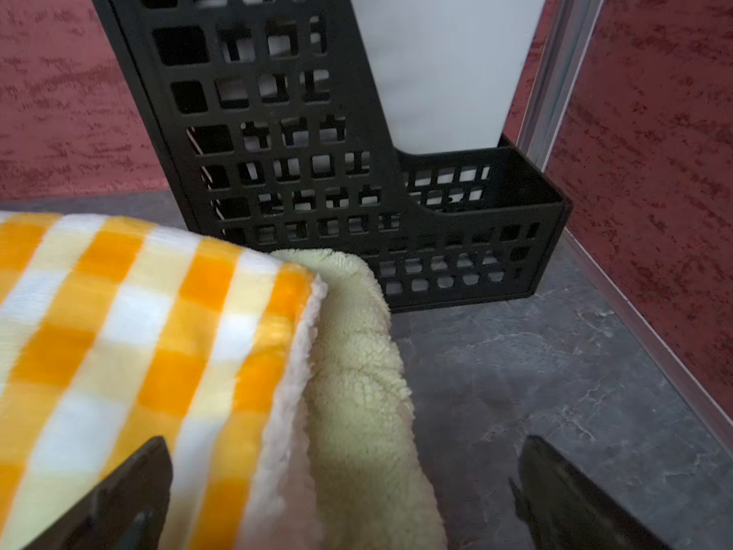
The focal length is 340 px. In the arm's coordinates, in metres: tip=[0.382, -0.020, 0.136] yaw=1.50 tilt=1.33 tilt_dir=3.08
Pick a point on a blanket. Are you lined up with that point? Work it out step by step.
Blanket: pixel (64, 338)
Where the gripper would land if it went straight down: (353, 500)
Offset right in the picture ≈ -0.099 m
Offset up in the picture ≈ 0.034 m
Picture right, in the arm's axes = (cos(yaw), sin(yaw)) = (cos(1.50), sin(1.50)) = (0.071, 0.997)
Picture up, in the arm's axes = (-sin(yaw), cos(yaw)) = (-0.997, 0.071)
Move = offset right × picture right + offset up × picture up = -0.099 × (0.071, 0.997) + 0.034 × (-0.997, 0.071) = (-0.041, -0.096) m
New position = tip + move = (0.382, -0.020) + (-0.041, -0.096) = (0.341, -0.116) m
Distance to move = √((-0.041)² + (-0.096)²) = 0.104 m
Lined up (within 0.02 m)? 0.104 ≥ 0.02, so no
